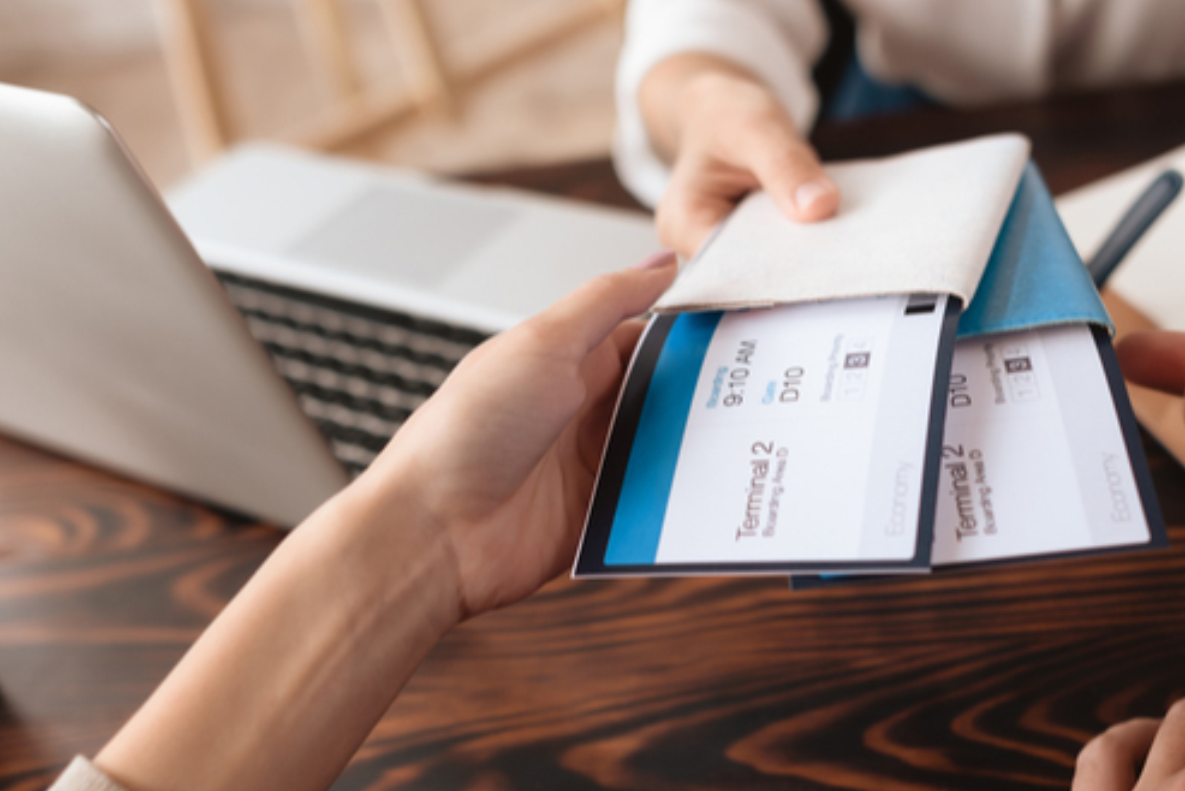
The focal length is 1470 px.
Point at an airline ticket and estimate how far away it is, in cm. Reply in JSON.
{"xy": [777, 441], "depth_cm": 34.5}
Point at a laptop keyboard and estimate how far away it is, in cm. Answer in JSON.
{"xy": [349, 359], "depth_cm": 52.5}
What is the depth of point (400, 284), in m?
0.535
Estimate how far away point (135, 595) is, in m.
0.473
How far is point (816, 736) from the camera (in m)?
0.394
